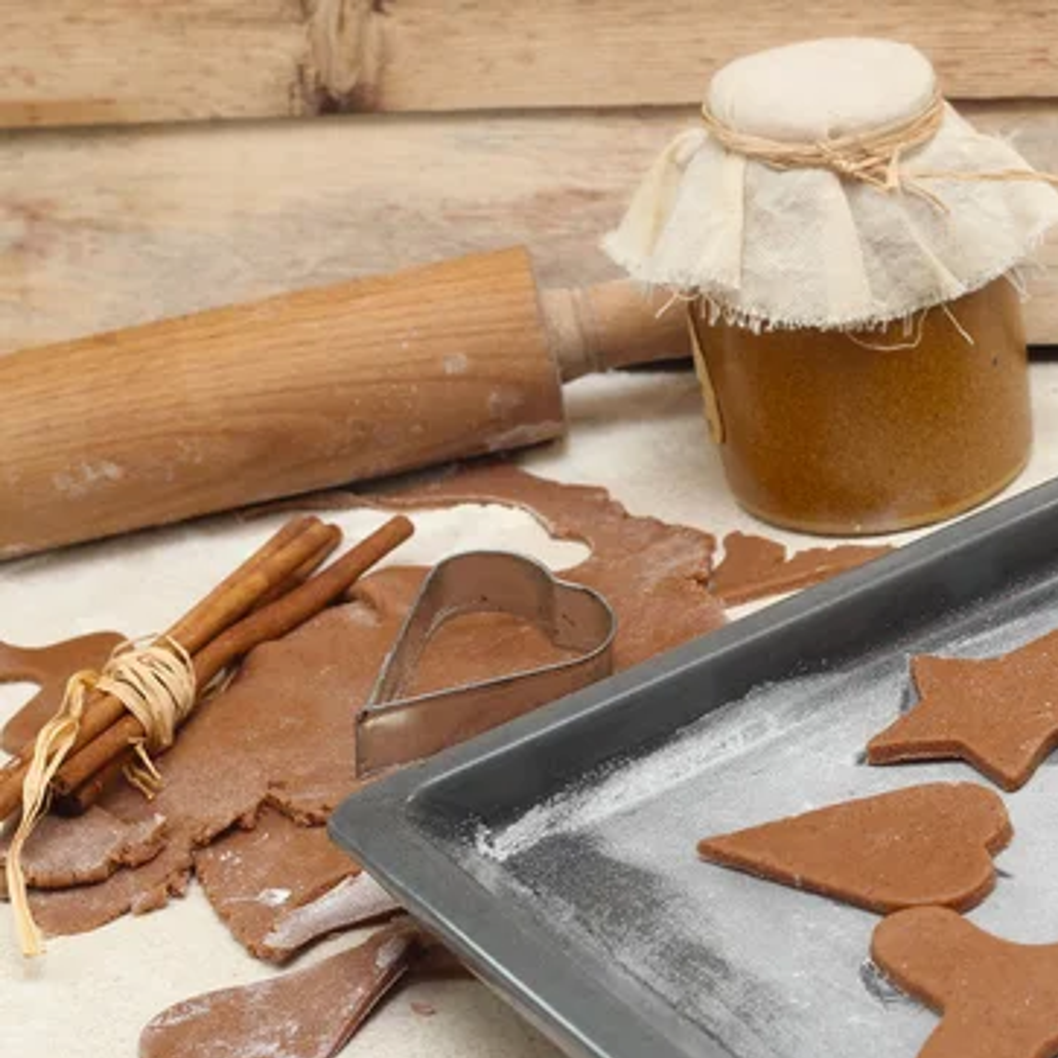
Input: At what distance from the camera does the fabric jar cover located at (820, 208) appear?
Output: Around 80.2 cm
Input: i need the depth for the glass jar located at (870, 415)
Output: Around 84.0 cm
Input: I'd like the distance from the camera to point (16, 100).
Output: Around 92.8 cm
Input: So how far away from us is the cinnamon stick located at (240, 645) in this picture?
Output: Around 82.0 cm
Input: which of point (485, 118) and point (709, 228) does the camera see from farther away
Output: Point (485, 118)
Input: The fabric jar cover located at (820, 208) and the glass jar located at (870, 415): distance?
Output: Around 6.1 cm
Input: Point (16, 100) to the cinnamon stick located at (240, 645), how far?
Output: Around 20.0 cm
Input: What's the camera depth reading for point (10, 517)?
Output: Around 86.5 cm
